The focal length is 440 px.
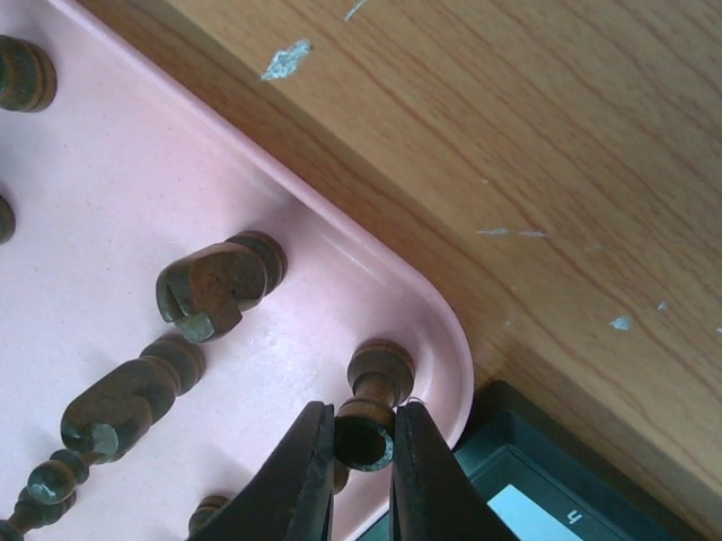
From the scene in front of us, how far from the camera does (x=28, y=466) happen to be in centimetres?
14.8

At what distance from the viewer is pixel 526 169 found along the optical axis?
0.100 m

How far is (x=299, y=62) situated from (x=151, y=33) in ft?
0.123

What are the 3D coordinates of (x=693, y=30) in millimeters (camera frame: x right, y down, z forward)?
(66, -48, 87)

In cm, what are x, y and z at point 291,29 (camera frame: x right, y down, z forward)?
(-1.6, -5.5, 10.0)

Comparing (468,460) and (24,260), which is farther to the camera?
(24,260)

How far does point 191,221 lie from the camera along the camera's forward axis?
0.373 ft

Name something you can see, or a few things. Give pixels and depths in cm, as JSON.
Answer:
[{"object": "tray", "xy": [169, 169], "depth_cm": 11.1}, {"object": "dark rook", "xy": [379, 375], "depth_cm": 10.3}, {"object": "dark knight", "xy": [209, 284], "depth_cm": 8.3}]

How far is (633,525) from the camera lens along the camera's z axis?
0.102 meters

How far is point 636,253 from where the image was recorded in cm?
10.0

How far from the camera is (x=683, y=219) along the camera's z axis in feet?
0.318

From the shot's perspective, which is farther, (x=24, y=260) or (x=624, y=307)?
(x=24, y=260)

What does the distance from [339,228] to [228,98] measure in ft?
0.140

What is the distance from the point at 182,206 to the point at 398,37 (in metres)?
0.067

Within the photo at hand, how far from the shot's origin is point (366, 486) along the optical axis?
0.403 feet

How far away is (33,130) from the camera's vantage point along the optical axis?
11.4 cm

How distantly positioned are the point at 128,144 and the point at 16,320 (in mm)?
68
